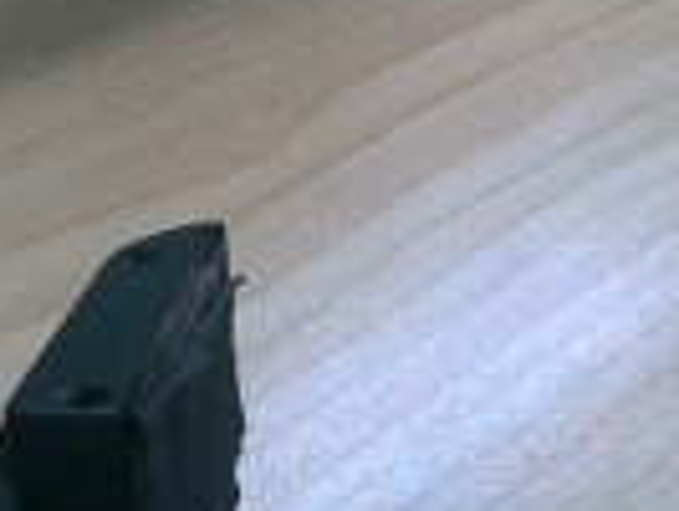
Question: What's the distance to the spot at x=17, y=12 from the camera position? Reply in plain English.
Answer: Along the camera's viewing axis, the spot at x=17, y=12 is 19 centimetres out.

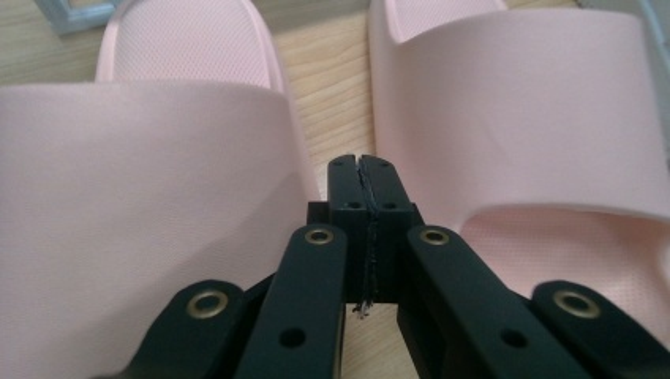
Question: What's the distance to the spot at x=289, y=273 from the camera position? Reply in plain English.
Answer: Along the camera's viewing axis, the spot at x=289, y=273 is 7 centimetres out.

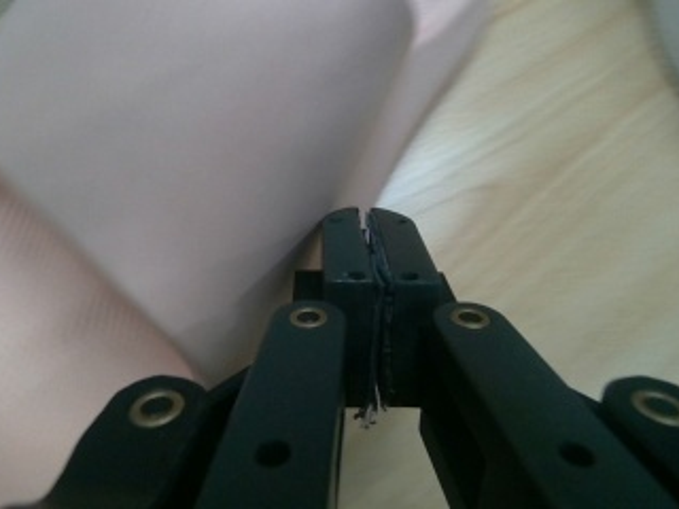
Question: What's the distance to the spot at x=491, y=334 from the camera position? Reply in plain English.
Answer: Along the camera's viewing axis, the spot at x=491, y=334 is 7 centimetres out.

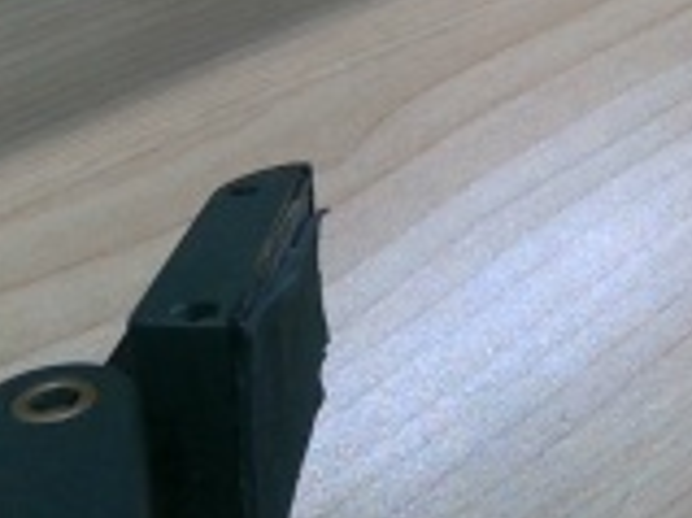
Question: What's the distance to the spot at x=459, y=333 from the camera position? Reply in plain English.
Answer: Along the camera's viewing axis, the spot at x=459, y=333 is 17 centimetres out.

